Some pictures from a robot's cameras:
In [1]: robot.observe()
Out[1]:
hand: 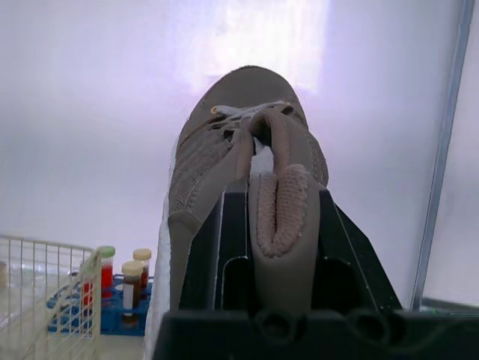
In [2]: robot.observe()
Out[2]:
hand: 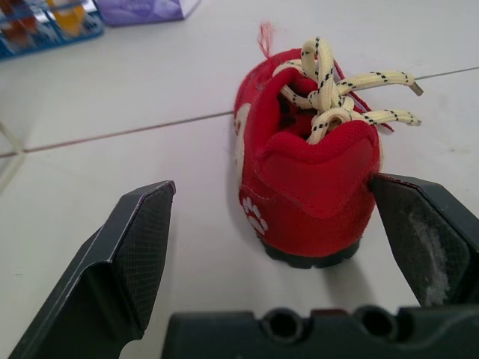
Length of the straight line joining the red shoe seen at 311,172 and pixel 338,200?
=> It comes to 1.5 cm.
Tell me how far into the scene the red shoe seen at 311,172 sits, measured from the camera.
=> 8.8 cm.
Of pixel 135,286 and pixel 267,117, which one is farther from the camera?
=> Farther: pixel 267,117
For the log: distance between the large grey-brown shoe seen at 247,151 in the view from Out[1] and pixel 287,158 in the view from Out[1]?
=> My estimate is 2.2 cm.
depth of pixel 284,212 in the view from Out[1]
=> Roughly 6.5 cm from the viewpoint.
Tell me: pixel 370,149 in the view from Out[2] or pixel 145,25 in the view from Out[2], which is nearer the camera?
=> Pixel 370,149 in the view from Out[2] is closest.
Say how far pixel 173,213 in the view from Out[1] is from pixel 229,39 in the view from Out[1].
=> About 74.4 cm apart.
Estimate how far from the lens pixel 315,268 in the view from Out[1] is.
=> Maybe 6.1 cm.
